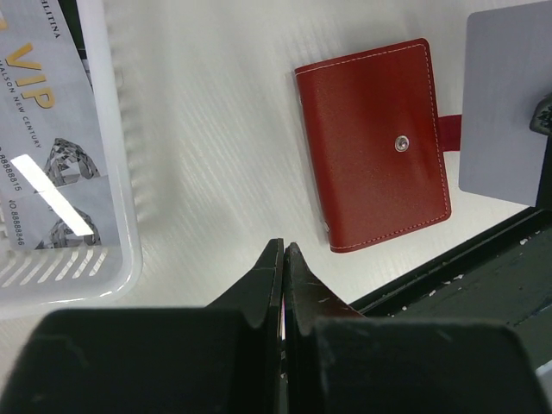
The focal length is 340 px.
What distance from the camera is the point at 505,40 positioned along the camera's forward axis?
0.448 feet

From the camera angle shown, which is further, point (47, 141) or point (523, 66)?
point (47, 141)

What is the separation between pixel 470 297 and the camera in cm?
24.3

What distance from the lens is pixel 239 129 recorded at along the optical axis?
180mm

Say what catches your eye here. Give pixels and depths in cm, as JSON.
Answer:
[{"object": "red card holder", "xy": [373, 147], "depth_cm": 18.4}, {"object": "grey card", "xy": [509, 95], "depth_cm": 14.3}, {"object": "white slotted tray", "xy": [122, 155], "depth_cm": 13.3}, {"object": "black rail", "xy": [465, 276], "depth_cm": 23.9}, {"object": "white table", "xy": [216, 130], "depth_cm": 17.7}, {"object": "silver VIP-lettered card", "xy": [47, 147], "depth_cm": 15.8}]

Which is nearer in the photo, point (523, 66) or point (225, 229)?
point (523, 66)

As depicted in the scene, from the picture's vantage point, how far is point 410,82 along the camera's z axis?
180mm

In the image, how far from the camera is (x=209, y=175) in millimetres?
183

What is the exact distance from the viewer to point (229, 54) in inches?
6.66

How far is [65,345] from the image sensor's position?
0.032m

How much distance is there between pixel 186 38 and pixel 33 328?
176 millimetres

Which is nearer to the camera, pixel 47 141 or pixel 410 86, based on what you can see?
pixel 47 141

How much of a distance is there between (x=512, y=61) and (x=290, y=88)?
0.100 m

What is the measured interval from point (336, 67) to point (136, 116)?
0.103m

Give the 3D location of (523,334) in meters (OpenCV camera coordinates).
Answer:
(0.190, 0.098, 0.259)

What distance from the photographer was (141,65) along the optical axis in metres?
0.162

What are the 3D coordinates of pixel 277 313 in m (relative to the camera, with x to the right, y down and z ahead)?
(-0.001, 0.024, 0.075)

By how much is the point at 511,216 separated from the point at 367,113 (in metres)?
0.143
